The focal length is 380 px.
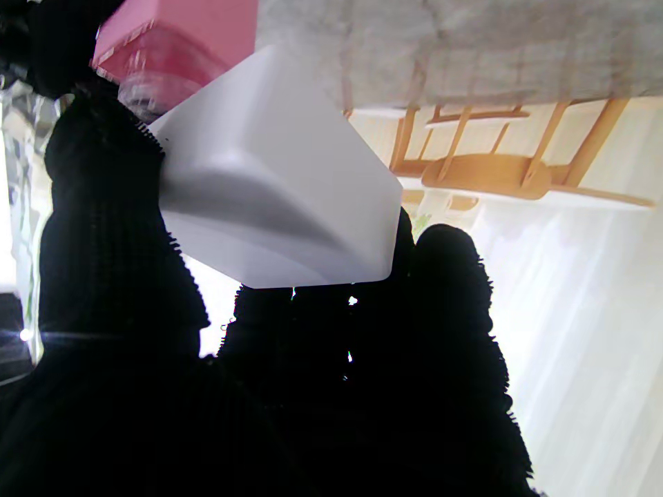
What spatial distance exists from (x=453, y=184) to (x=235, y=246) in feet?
1.574

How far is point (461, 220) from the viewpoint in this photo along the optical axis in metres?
0.502

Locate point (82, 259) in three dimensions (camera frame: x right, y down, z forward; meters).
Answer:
(-0.040, 0.002, 0.058)

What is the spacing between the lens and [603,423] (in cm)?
34.2

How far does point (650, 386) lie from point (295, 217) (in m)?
0.388

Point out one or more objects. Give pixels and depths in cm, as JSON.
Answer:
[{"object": "scraper", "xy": [277, 186], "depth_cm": 7.5}]

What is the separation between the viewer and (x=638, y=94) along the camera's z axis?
40.5 centimetres

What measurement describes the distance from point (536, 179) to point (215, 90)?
1.490 ft

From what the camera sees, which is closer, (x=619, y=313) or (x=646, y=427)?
(x=646, y=427)

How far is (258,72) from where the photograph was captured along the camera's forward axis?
7.6 cm

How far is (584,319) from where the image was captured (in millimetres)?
377

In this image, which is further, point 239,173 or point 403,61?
point 403,61

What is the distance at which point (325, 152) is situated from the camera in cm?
8.6

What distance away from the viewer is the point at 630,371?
0.342 meters

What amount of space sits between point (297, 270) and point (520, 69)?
0.406 m

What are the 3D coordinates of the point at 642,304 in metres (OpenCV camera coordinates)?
(0.274, 0.050, 0.352)

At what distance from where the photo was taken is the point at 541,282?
1.356 ft

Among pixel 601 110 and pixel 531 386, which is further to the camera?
pixel 601 110
